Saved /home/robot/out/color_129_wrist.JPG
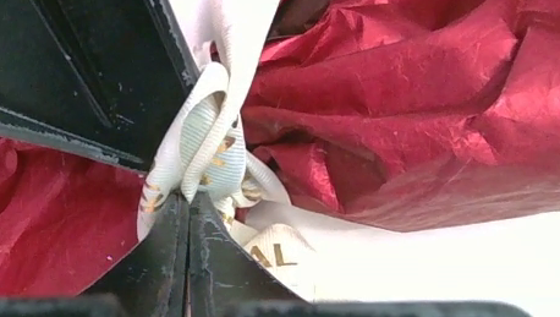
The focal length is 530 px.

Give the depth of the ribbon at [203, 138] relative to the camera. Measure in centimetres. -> 13.1 cm
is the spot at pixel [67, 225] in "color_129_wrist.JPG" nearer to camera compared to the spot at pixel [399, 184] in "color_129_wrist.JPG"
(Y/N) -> N
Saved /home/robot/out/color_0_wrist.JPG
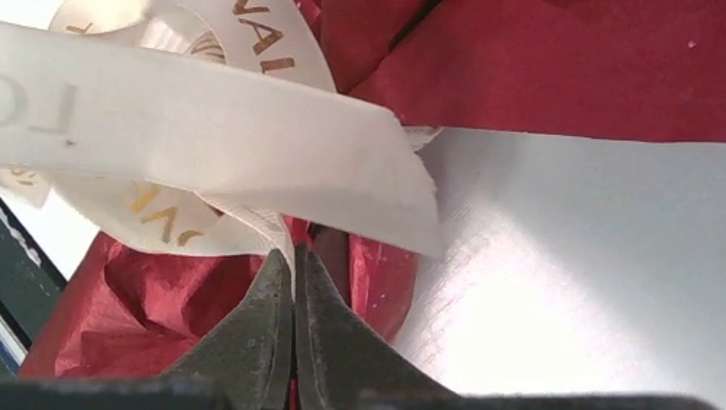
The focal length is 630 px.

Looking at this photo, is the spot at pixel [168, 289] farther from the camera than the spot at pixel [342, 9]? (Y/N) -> Y
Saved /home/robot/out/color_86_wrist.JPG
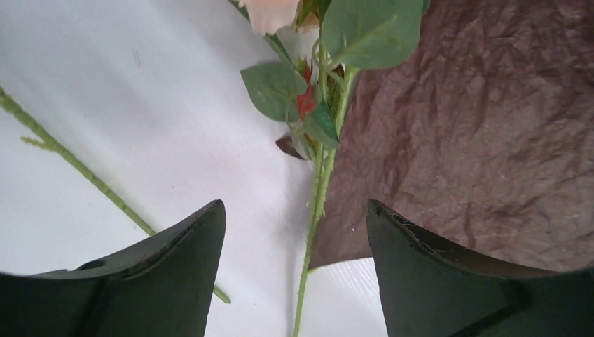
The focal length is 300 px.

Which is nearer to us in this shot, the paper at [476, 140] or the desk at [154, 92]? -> The desk
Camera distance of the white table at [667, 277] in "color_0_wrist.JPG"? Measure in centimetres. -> 17.5 cm
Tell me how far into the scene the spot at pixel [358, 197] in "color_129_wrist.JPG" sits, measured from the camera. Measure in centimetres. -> 13.6 cm
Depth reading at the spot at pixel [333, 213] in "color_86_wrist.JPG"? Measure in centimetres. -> 21.8 cm
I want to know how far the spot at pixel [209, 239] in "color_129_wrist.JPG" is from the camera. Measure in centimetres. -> 10.6 cm
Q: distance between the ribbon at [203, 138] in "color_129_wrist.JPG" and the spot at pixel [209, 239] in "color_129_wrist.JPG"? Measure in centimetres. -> 3.3 cm
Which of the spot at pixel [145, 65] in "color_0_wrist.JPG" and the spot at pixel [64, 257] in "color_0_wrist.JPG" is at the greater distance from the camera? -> The spot at pixel [64, 257] in "color_0_wrist.JPG"
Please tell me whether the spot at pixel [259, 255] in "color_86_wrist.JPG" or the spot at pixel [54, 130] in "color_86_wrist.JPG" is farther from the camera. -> The spot at pixel [259, 255] in "color_86_wrist.JPG"
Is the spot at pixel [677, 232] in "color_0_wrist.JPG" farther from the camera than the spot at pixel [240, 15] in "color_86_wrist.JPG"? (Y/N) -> Y
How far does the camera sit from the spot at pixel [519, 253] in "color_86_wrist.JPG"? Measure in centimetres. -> 24.6 cm
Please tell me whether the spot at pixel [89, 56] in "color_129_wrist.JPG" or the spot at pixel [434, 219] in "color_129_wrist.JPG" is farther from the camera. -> The spot at pixel [434, 219] in "color_129_wrist.JPG"
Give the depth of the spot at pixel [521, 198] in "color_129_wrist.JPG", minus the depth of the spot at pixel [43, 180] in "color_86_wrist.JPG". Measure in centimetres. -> -6.0 cm
